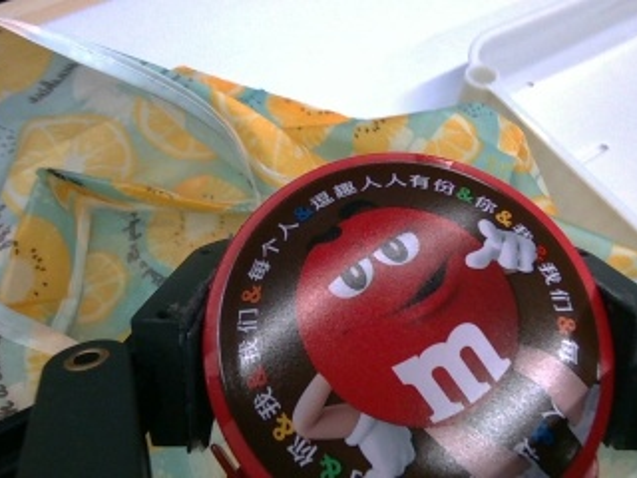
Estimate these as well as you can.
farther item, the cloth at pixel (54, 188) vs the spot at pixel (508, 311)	The cloth at pixel (54, 188)
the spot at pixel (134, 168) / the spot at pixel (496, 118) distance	16.1 centimeters
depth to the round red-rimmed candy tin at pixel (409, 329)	7.0 centimeters
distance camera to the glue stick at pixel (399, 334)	Not in this picture
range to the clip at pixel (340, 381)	Not in frame
